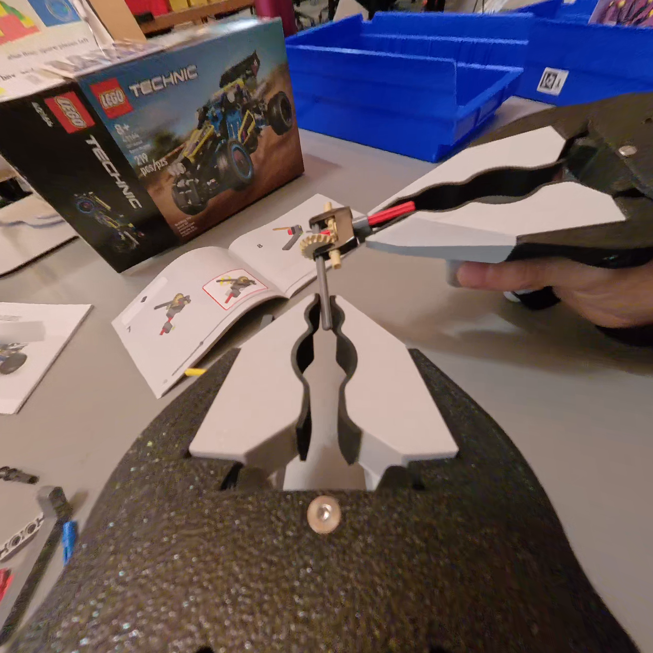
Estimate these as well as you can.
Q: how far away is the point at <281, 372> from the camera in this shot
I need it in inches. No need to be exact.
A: 3 in, roughly.
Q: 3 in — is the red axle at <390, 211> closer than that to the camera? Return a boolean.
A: false
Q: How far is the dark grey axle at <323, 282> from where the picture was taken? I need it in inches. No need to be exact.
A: Somewhere near 5 in.
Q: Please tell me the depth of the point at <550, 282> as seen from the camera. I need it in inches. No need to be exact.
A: I'd say 6 in.
